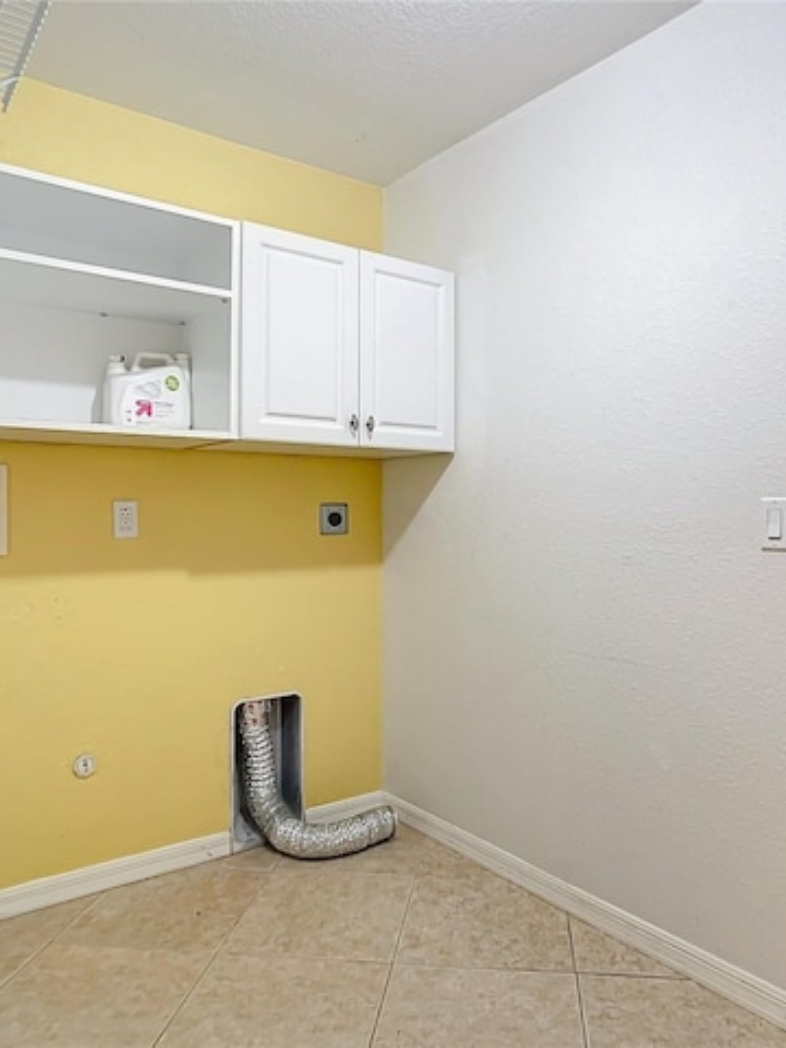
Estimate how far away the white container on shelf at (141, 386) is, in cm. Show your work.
Opposite edges: (103, 391), (190, 391)
Physical size ≈ 26.2 cm
Apparent size = 190 - 103 = 87 px
Focal length ≈ 760 px
Depth = focal length × physical size / apparent size = 760 × 26.2 / 87 = 228.9 cm
